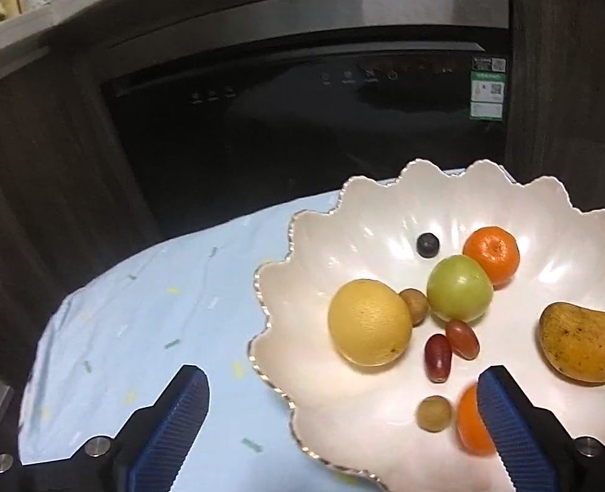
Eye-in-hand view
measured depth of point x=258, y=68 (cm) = 46
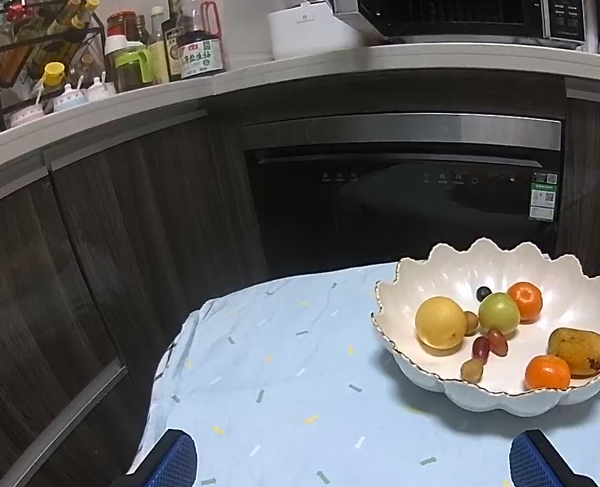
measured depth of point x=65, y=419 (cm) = 49
